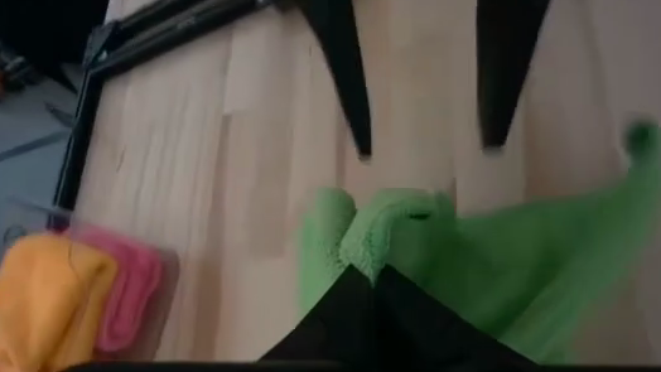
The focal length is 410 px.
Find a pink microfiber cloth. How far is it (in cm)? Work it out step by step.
Pixel: (138, 259)
Edges: (112, 233), (136, 334)
Span in pixels = √((136 − 112)² + (334 − 233)²) = 104 px
True span ≈ 9.2 cm
Distance = focal length × true span / span in pixels = 410 × 9.2 / 104 = 36.3 cm
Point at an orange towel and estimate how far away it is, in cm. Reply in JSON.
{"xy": [42, 303], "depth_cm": 31.9}
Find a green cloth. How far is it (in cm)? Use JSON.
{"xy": [516, 265], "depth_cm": 22.1}
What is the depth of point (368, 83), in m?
0.334
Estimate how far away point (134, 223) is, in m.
0.441
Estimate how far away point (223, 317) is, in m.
0.338
